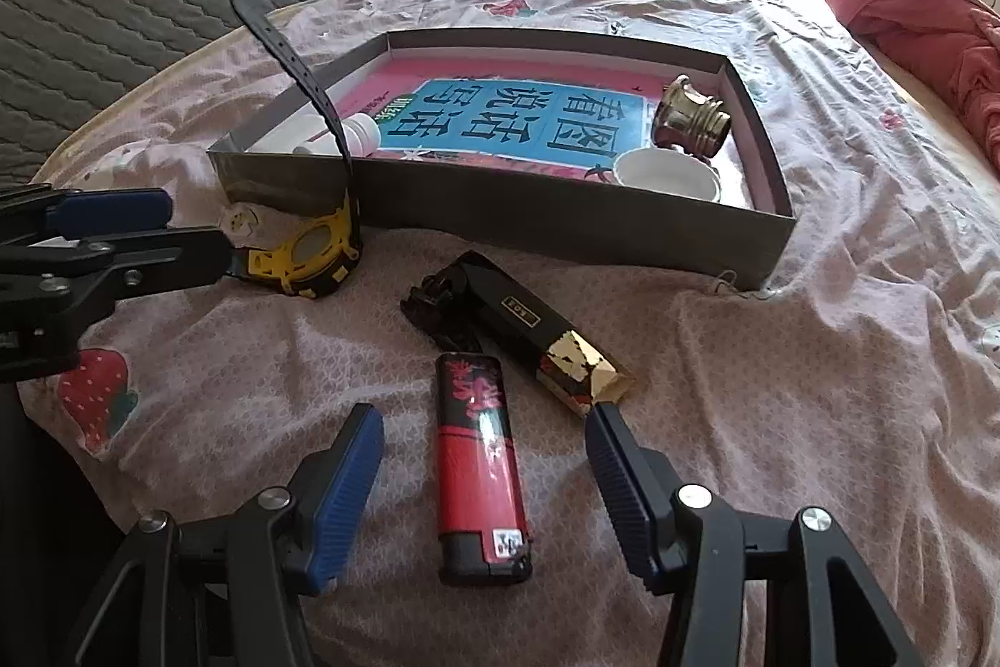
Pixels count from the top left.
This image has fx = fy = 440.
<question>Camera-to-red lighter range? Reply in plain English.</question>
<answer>Maybe 4.6 in.</answer>
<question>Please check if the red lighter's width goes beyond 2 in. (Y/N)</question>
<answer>N</answer>
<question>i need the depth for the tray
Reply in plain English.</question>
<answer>Roughly 6.6 in from the viewpoint.</answer>
